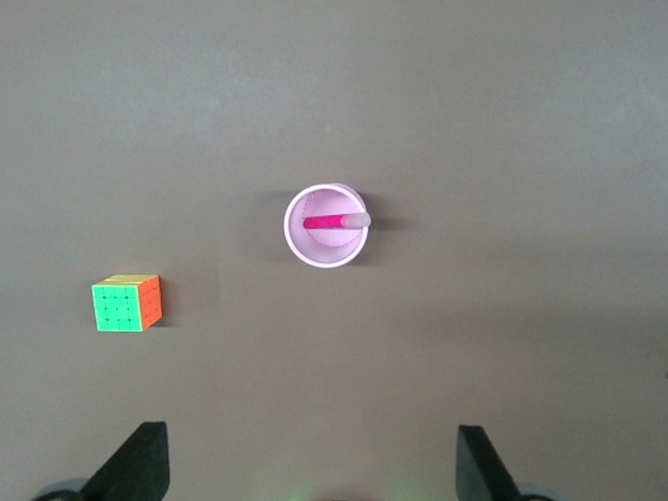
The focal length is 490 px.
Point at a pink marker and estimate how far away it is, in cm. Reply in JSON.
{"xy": [335, 220], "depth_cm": 54.9}
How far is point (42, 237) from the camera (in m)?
0.651
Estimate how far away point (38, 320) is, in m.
0.679
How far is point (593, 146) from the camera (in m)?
0.573
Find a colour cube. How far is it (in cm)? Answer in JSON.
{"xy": [125, 299], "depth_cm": 59.9}
